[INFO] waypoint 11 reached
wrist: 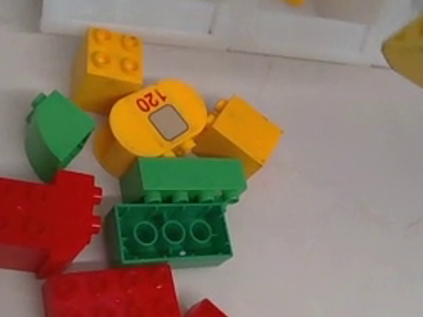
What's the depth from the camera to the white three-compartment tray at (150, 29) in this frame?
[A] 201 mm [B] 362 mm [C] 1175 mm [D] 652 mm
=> [B]
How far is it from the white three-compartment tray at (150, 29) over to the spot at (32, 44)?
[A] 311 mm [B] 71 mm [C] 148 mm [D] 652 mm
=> [B]
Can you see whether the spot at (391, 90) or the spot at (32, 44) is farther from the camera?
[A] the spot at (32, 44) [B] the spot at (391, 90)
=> [B]
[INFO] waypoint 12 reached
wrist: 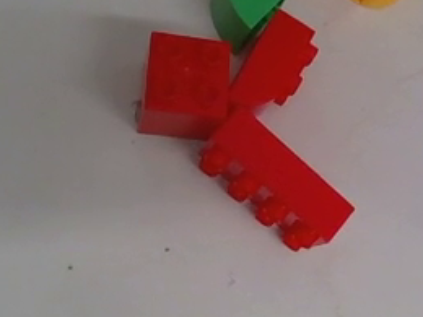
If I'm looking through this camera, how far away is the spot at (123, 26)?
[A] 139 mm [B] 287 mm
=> [B]
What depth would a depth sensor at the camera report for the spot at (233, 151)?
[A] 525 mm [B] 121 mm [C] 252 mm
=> [C]
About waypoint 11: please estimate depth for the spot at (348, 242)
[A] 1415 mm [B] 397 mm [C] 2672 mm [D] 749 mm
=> [B]
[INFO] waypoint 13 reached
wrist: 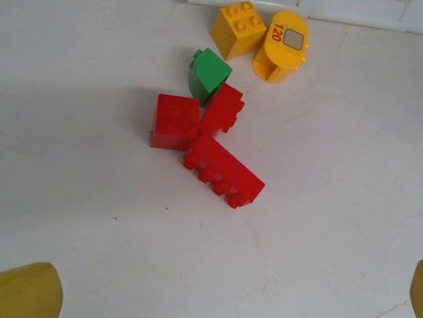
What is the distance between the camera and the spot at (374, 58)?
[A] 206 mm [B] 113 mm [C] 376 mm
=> [C]
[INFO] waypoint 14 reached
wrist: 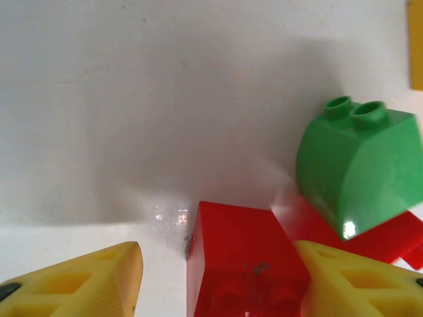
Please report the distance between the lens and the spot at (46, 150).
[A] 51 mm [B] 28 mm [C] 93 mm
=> [C]
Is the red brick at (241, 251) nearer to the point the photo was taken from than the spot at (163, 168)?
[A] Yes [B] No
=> [A]
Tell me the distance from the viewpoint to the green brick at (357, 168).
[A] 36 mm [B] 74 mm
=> [B]
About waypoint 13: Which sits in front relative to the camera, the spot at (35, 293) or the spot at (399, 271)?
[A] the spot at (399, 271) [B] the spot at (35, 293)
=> [B]
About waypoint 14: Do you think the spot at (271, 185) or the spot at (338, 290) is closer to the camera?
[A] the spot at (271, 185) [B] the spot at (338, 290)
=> [B]
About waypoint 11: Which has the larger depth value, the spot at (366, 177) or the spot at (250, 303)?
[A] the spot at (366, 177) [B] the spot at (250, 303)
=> [A]
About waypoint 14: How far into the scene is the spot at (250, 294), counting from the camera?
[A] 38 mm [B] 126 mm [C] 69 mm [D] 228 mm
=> [C]
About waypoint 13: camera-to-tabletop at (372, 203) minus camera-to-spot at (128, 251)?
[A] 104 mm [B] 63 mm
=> [B]
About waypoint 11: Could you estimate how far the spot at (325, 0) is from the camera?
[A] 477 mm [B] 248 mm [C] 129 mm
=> [A]
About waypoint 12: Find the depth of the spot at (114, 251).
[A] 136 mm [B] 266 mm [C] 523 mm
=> [B]
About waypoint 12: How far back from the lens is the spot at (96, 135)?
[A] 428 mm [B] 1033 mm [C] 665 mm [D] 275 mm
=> [D]
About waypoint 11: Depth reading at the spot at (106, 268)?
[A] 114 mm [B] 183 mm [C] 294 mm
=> [C]
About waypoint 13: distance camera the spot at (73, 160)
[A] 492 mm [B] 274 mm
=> [B]
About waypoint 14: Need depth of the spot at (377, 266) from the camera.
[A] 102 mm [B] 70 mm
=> [B]
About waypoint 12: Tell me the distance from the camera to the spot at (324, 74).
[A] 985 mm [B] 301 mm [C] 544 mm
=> [B]
